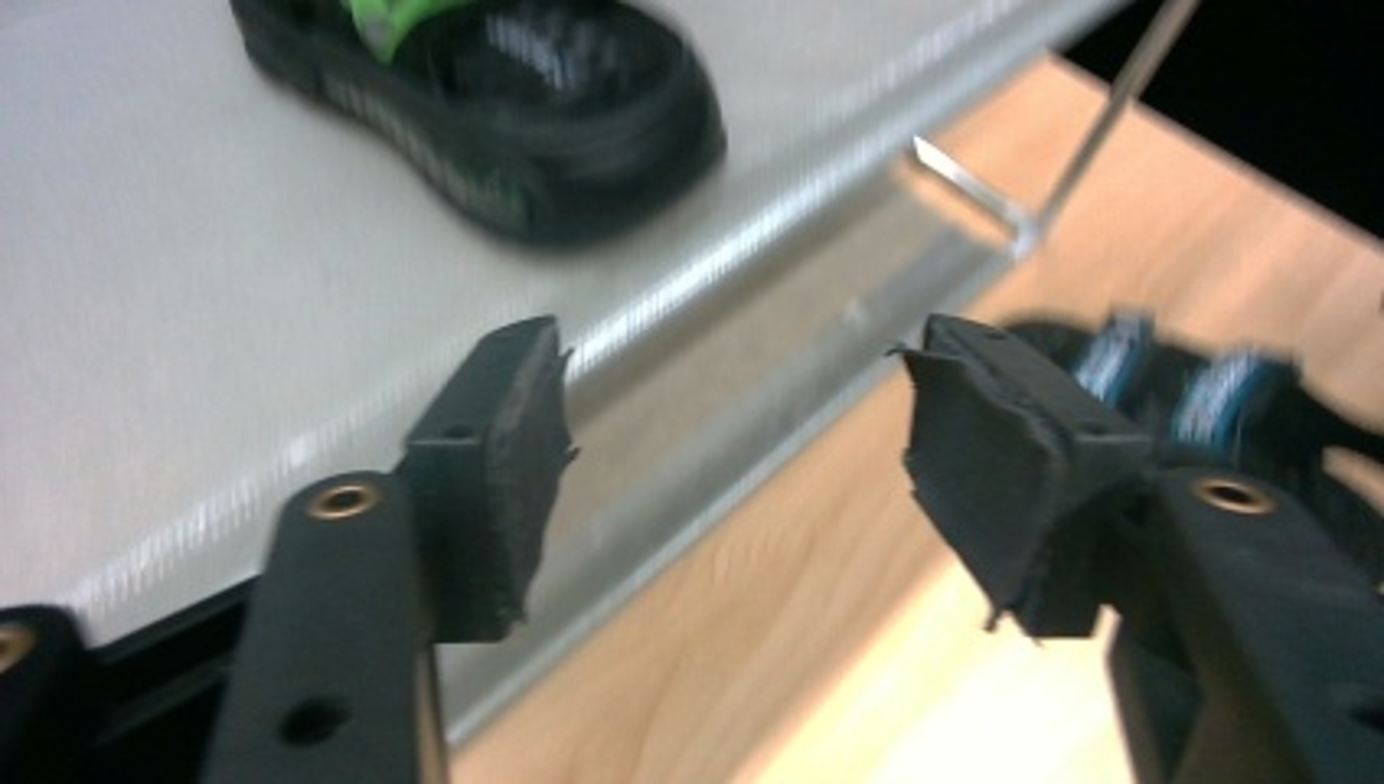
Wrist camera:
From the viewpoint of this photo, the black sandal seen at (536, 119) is 0.158 meters away.
